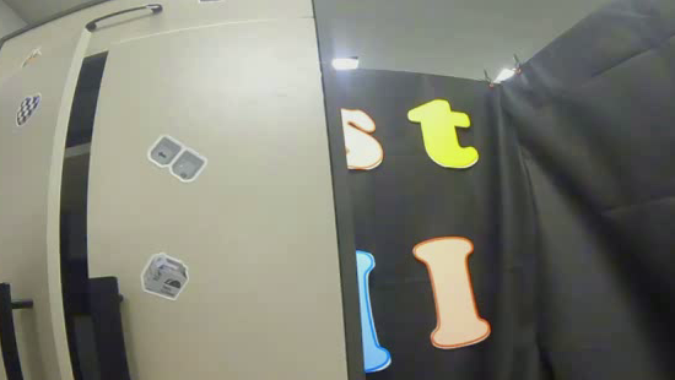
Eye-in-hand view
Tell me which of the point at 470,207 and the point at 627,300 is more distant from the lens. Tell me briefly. The point at 470,207 is farther.
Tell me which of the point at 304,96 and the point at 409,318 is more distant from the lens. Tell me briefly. The point at 409,318 is farther.
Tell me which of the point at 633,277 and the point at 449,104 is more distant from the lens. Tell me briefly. The point at 449,104 is farther.
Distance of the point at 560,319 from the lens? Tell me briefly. That's 33.2 inches.
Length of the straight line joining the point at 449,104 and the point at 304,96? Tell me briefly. The distance is about 38.5 inches.
